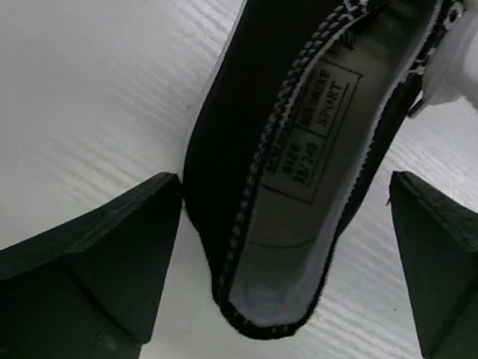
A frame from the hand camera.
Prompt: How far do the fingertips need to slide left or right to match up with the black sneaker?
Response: 11 mm to the right.

